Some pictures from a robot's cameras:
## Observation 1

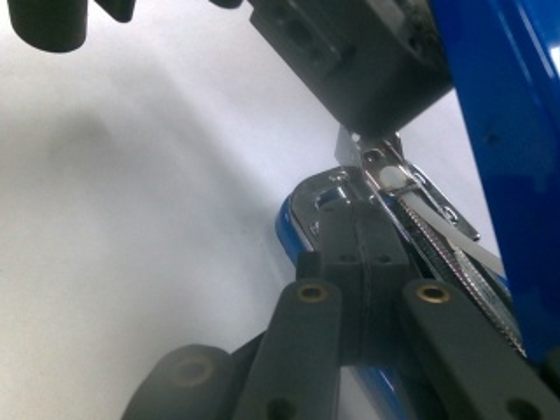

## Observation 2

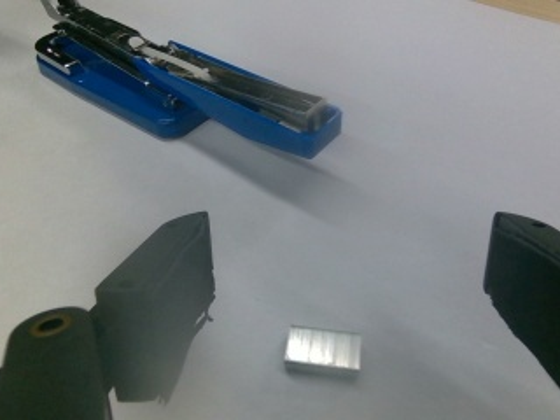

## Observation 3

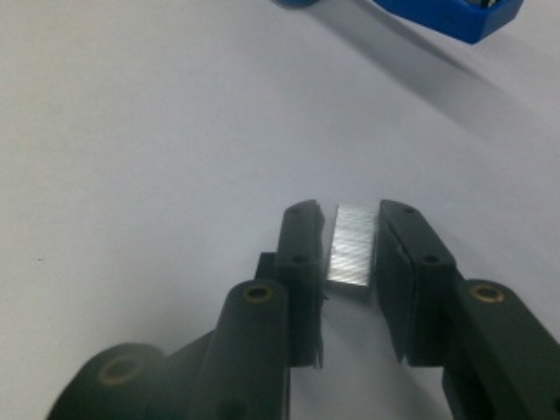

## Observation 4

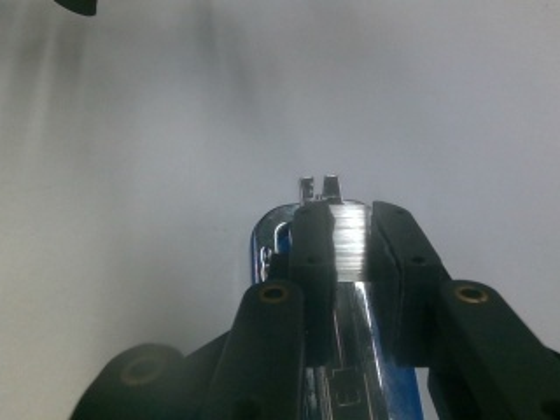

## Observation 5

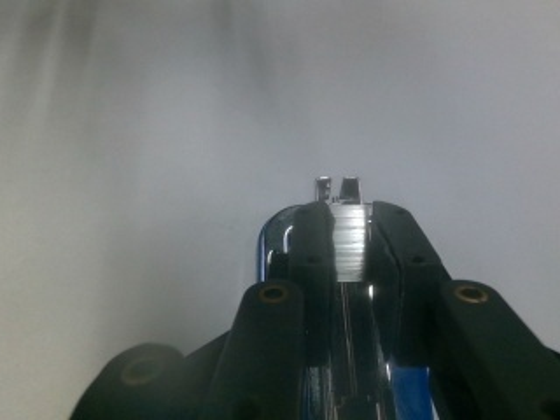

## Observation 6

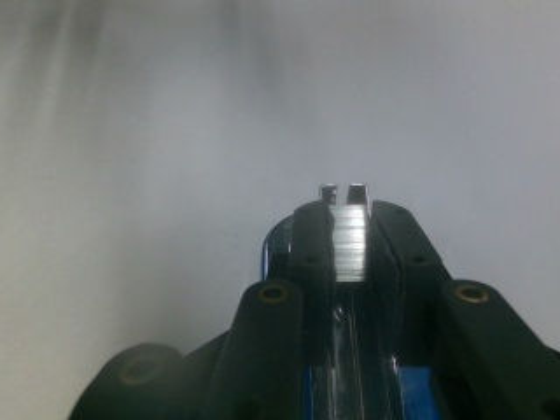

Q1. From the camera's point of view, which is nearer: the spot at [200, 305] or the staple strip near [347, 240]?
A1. Looks like the staple strip near [347, 240].

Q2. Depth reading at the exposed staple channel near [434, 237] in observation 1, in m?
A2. I'd say 0.092 m.

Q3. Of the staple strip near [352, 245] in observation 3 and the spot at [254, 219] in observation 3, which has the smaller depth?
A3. The staple strip near [352, 245] in observation 3, by the look of it.

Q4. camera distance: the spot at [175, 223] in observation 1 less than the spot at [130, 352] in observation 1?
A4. No.

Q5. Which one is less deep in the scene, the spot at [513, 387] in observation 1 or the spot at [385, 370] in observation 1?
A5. The spot at [513, 387] in observation 1, I think.

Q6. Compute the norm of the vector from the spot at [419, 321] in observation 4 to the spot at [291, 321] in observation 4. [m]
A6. Close to 0.028 m.

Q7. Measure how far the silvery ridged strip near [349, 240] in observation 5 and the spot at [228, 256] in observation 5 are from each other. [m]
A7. That's roughly 0.074 m.

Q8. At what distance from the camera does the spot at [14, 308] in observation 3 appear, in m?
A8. Roughly 0.116 m.

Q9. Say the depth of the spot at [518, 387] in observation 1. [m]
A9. Depth: 0.043 m.

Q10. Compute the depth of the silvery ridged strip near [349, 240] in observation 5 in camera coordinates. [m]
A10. Roughly 0.094 m from the viewpoint.

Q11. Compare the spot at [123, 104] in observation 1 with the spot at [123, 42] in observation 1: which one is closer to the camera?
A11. The spot at [123, 104] in observation 1.

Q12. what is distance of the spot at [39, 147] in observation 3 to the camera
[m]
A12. The spot at [39, 147] in observation 3 sits about 0.146 m away.

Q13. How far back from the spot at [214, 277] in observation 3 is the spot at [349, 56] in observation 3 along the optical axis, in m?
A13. It's 0.040 m farther away.

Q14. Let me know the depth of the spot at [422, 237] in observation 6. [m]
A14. That's 0.083 m.

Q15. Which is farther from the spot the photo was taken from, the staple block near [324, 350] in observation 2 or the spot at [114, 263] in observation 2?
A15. The spot at [114, 263] in observation 2 is further.

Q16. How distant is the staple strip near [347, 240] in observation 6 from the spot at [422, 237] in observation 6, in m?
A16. Somewhere around 0.019 m.

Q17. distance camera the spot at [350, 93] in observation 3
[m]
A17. Depth: 0.144 m.

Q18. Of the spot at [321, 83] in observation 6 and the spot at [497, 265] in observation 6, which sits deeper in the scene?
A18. The spot at [321, 83] in observation 6, by depth.

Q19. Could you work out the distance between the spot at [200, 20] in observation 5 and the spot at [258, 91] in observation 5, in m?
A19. About 0.069 m, straight-line.

